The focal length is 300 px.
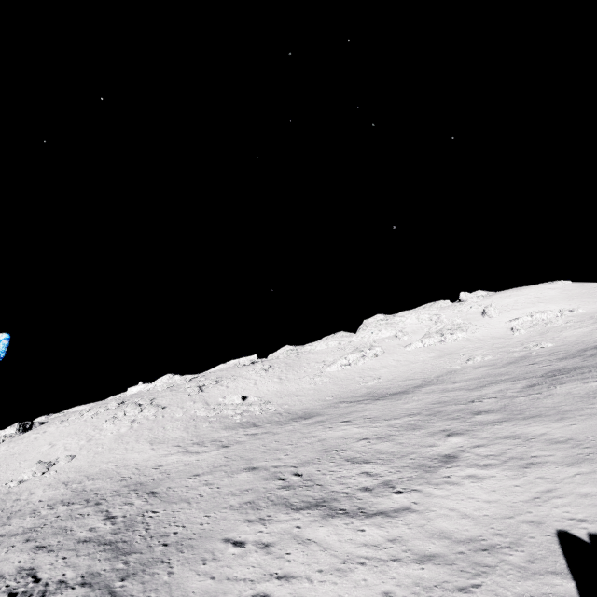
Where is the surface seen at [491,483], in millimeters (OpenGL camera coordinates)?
(8792, -8452, -13625)

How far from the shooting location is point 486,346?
48.4 metres

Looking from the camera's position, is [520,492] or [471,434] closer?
[520,492]

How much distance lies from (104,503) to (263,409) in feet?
70.6

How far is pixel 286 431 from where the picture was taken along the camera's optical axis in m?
28.9

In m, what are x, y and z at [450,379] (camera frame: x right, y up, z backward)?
(19.04, -10.14, -37.50)

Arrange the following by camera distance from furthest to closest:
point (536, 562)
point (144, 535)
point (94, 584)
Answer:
point (144, 535) → point (94, 584) → point (536, 562)

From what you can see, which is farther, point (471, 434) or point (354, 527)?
point (471, 434)

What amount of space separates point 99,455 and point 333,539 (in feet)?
103

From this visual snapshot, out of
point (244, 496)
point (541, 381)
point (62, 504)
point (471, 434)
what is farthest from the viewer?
point (541, 381)

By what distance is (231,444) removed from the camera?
28.2 metres

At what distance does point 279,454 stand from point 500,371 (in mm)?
27872

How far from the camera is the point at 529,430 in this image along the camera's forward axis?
17203mm

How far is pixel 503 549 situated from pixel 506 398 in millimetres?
15916

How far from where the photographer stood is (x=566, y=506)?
36.4ft

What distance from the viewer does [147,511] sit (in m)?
17.3

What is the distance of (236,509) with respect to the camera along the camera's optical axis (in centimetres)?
1575

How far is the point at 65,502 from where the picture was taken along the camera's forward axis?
72.0ft

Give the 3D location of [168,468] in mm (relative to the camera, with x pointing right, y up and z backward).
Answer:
(-10789, -14115, -24750)

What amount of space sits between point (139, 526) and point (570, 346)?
4936cm

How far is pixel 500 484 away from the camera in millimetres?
13391

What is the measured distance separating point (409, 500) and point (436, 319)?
5639 cm
